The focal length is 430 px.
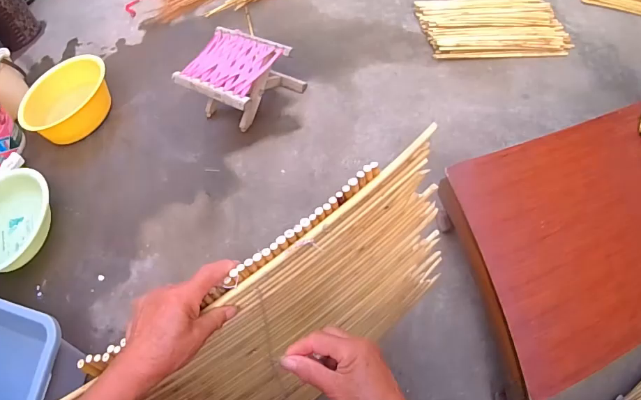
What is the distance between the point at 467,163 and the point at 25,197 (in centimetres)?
124.7

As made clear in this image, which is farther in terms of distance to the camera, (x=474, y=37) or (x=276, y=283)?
(x=474, y=37)

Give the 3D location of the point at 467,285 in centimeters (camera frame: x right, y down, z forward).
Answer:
(31.9, 17.8, 86.3)

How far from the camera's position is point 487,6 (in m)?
1.286

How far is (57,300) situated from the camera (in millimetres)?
950

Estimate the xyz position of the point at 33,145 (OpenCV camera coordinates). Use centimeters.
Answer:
(-103.6, -20.0, 130.5)

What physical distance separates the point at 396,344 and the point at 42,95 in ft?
4.393

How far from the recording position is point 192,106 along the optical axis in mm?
1250

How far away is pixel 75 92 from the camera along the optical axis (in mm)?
1198

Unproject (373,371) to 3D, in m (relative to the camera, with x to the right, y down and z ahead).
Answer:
(0.051, 0.142, 0.341)

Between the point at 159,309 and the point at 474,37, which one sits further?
the point at 474,37

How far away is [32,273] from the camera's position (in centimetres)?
101.0

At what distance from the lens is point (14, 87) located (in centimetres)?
127.5

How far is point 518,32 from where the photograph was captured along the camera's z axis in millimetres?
1199

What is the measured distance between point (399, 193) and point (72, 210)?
3.276 ft

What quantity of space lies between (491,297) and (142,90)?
47.86 inches

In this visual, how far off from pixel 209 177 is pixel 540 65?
41.54 inches

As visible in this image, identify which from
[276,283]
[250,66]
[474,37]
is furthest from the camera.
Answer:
[474,37]

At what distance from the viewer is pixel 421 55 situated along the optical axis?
124.3 cm

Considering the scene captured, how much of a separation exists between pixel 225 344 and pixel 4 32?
216.3cm

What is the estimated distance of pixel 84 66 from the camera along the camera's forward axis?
1221 mm

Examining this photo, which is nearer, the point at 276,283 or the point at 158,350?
the point at 158,350

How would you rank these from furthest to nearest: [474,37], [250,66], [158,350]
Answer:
1. [474,37]
2. [250,66]
3. [158,350]
